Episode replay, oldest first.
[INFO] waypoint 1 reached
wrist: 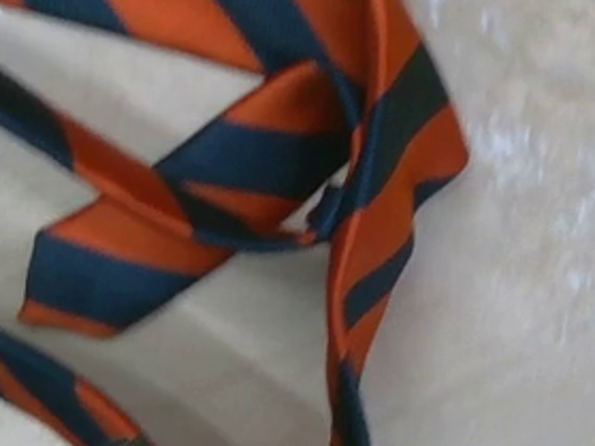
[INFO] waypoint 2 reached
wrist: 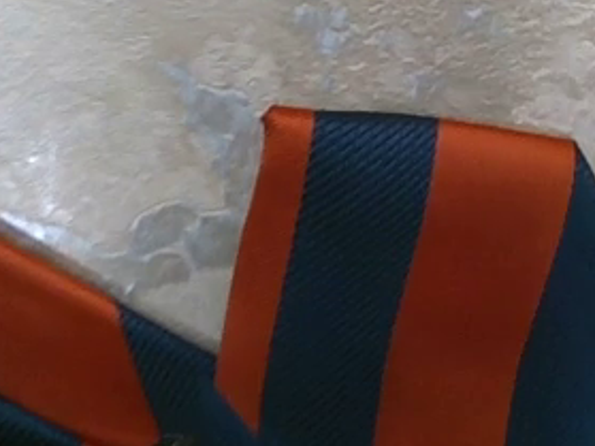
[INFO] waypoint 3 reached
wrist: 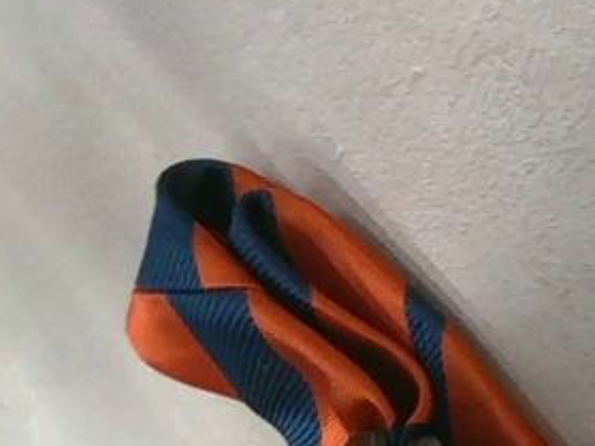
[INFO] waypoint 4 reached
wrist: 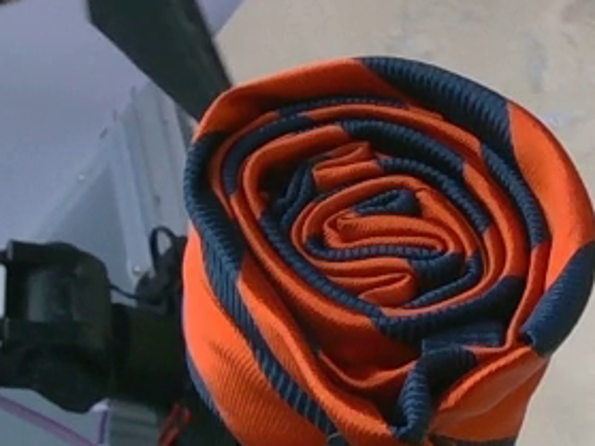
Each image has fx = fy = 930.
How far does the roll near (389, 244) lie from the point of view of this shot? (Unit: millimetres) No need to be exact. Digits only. 141
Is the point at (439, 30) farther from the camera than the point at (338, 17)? Nope
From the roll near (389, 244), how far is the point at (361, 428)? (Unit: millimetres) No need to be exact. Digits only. 32
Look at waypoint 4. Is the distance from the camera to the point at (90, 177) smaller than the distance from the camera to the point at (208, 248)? Nope
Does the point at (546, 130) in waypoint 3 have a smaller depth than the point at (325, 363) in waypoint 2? Yep
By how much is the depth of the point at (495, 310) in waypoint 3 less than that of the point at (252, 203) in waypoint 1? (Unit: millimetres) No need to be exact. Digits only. 111
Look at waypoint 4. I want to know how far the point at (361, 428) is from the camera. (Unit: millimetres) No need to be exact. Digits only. 119
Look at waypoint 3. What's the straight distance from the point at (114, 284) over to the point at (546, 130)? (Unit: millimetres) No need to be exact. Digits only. 146
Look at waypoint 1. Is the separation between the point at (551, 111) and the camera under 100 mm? Nope
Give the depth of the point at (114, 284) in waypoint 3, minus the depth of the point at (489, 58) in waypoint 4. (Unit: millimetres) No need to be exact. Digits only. -283
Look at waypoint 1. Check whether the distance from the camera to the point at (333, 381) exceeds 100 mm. Yep
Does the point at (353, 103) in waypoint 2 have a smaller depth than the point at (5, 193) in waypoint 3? Yep
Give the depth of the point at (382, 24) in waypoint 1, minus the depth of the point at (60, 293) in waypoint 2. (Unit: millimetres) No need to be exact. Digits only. 89
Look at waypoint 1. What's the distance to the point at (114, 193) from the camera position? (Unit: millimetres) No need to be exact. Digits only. 249
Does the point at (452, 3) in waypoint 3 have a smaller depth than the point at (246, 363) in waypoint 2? Yep
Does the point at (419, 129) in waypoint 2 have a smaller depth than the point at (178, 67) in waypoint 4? Yep
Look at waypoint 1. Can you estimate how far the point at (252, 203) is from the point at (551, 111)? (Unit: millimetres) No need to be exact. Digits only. 87
